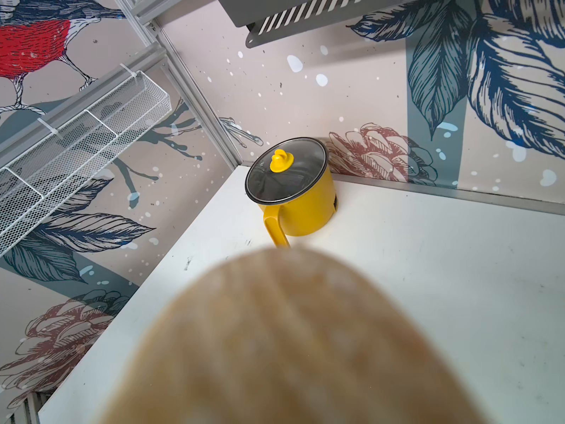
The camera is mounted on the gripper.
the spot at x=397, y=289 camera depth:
37.0 cm.
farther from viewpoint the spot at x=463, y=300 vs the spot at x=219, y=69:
The spot at x=219, y=69.
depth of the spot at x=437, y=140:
41.2 cm.
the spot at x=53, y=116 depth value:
45.9 cm.
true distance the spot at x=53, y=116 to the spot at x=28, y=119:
6.2 cm.
